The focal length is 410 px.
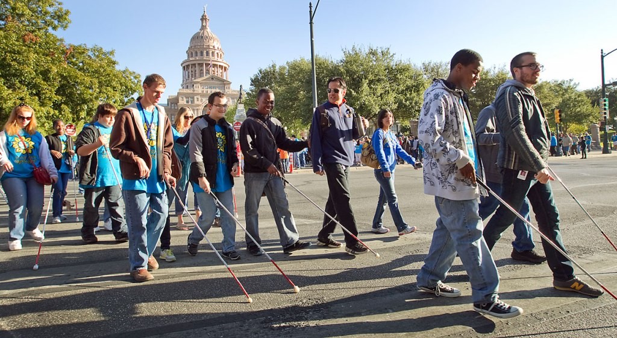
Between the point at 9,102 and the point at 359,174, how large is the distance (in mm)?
15420

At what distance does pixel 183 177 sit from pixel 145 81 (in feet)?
9.73

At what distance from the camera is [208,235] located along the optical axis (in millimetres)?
6301

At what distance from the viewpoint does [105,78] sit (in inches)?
915

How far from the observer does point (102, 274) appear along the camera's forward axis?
442 cm

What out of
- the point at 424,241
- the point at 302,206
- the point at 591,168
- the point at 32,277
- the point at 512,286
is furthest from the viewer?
the point at 591,168

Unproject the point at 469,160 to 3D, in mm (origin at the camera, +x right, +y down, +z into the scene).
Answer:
(1134, -62, 2908)

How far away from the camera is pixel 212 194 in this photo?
4.89 metres

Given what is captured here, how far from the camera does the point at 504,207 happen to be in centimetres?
375

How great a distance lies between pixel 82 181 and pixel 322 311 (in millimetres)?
4536

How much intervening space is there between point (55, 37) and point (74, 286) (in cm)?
2161

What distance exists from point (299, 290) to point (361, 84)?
30.0 meters

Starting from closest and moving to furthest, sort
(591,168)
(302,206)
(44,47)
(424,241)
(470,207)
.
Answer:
1. (470,207)
2. (424,241)
3. (302,206)
4. (591,168)
5. (44,47)

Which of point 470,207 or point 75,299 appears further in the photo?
point 75,299

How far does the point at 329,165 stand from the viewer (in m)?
4.93

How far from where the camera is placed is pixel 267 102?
16.8 feet

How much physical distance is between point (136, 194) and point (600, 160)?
25.6 m

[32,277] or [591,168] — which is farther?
[591,168]

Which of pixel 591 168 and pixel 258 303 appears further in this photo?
pixel 591 168

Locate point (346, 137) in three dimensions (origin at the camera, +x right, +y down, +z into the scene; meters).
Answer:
(0.47, -0.39, 5.05)

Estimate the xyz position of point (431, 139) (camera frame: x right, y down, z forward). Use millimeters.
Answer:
(903, -215, 3031)

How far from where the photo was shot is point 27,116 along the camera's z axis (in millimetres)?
5812

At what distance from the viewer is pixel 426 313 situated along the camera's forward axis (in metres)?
3.12
